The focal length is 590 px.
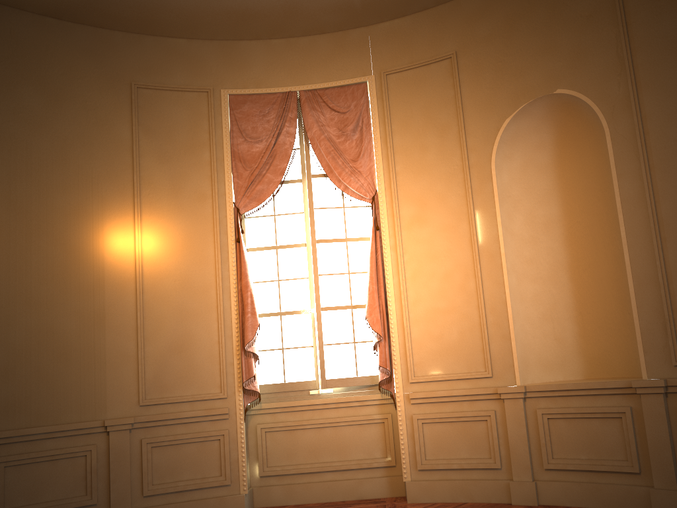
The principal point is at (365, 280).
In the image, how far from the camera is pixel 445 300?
4935 mm

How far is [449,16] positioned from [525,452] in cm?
374

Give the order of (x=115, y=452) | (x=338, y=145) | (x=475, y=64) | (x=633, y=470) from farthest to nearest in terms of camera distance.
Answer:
(x=338, y=145)
(x=475, y=64)
(x=115, y=452)
(x=633, y=470)

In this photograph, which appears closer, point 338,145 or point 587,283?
point 587,283

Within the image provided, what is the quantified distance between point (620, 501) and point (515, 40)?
11.9 feet

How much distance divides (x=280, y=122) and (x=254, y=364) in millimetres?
2218

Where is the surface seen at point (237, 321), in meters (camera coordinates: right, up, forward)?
(-1.12, -0.35, 5.10)

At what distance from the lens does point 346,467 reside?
16.8ft

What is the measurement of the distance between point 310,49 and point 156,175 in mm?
1855

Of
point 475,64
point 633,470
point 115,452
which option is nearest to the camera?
point 633,470

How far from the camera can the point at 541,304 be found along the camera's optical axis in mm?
4875

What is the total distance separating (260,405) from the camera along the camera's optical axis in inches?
205

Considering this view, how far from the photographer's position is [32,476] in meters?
4.33

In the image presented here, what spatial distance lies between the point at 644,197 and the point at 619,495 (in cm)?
208

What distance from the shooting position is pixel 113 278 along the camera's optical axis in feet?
15.9

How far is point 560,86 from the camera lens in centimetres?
458

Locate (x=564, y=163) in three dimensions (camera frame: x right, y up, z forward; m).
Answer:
(1.69, 1.00, 4.97)

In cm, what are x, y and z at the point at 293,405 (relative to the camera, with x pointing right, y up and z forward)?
(-64, -111, 521)

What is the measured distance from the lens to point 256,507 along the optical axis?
511cm

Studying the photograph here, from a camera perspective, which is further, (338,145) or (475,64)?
(338,145)

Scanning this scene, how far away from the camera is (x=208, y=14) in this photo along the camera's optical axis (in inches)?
201

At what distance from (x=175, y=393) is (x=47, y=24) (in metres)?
3.29

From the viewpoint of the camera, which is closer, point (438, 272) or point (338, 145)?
point (438, 272)
